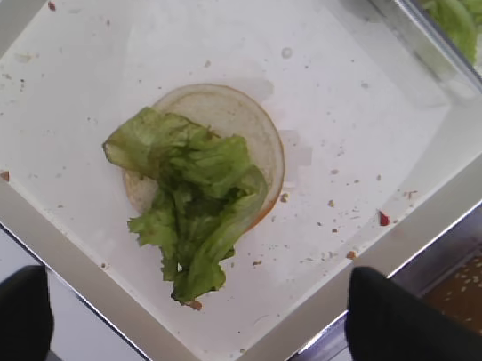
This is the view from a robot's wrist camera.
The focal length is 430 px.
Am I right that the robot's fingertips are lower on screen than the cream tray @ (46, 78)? Yes.
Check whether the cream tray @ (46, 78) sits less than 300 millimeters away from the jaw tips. Yes.
